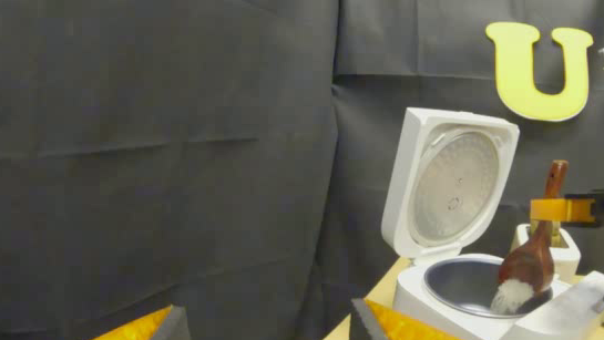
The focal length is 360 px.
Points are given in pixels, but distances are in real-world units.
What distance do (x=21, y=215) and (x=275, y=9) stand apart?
875 millimetres

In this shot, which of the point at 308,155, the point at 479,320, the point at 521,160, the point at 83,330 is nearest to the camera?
the point at 479,320

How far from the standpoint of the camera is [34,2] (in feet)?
1.315

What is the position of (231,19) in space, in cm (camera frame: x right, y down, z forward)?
(-16.8, -42.6, 79.4)

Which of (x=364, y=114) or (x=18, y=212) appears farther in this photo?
(x=364, y=114)

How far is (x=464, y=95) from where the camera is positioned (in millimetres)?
991

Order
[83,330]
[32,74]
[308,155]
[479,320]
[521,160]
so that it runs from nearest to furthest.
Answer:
[479,320] < [32,74] < [83,330] < [521,160] < [308,155]

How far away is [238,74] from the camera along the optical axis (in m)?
0.846

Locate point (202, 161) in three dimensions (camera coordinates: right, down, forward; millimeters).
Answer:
(-228, -22, 787)

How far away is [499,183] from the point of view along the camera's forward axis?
592 millimetres

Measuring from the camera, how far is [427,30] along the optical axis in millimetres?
1044

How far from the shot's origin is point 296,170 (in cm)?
109.3

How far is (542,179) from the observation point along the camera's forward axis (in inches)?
35.04

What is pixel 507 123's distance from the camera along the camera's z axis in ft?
1.770

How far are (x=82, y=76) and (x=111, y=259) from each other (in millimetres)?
411

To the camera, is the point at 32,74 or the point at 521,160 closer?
the point at 32,74

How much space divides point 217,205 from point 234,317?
41.3 centimetres

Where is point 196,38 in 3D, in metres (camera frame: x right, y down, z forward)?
(-0.231, -0.337, 0.718)

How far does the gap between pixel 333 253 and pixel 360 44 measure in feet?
2.762

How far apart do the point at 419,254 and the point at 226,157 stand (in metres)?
0.517

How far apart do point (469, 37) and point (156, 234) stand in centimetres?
109.7

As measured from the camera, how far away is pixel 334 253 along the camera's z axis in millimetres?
1235

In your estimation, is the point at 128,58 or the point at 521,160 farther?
the point at 521,160
